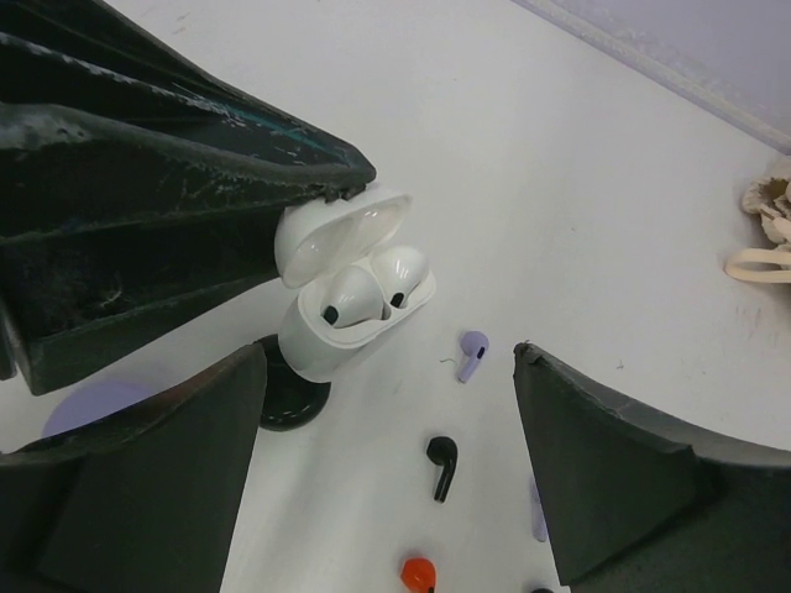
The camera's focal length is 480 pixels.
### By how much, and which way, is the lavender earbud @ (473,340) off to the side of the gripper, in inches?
Right 1.9 in.

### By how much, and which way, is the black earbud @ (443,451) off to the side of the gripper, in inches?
Right 1.1 in.

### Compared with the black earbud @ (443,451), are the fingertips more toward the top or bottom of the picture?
Top.

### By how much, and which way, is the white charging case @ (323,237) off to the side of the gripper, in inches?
Left 0.6 in.

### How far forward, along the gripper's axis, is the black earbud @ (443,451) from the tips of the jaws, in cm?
About 1.6 cm.

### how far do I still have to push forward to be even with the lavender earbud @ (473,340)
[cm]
About 8.0 cm.

